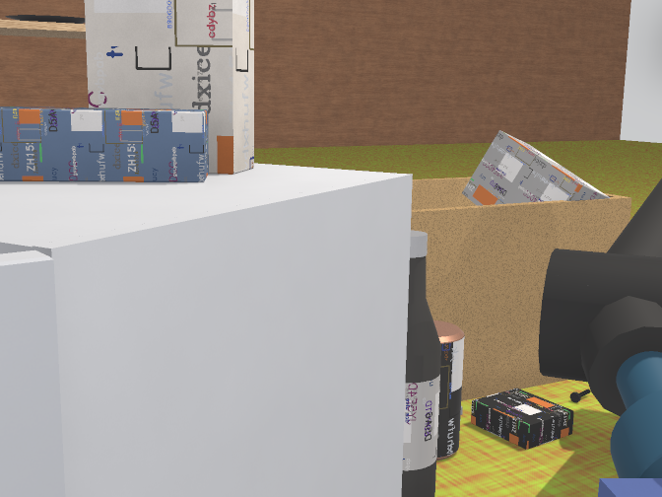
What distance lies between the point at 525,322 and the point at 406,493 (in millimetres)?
344

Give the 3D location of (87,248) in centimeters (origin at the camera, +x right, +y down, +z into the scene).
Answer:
(-8.3, 0.0, 28.2)

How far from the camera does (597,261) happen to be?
1.927 ft

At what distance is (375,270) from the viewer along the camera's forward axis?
0.486 meters

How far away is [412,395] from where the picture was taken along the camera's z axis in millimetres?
662

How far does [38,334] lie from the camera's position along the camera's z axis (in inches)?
10.22

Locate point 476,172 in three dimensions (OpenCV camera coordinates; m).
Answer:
(0.193, -0.101, 1.093)

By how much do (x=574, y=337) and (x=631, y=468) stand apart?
0.140 metres

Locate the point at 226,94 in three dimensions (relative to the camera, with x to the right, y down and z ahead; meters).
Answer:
(-0.062, -0.092, 0.494)

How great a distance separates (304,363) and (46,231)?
0.164m

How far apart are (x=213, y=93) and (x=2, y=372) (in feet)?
0.905

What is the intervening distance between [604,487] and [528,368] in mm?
554

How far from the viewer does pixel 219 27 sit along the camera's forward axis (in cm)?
48.7

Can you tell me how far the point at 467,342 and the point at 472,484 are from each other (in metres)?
0.215

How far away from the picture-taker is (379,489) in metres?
0.526

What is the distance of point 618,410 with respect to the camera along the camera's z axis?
0.554 meters

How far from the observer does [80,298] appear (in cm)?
28.1

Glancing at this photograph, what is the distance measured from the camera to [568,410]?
84.1 cm
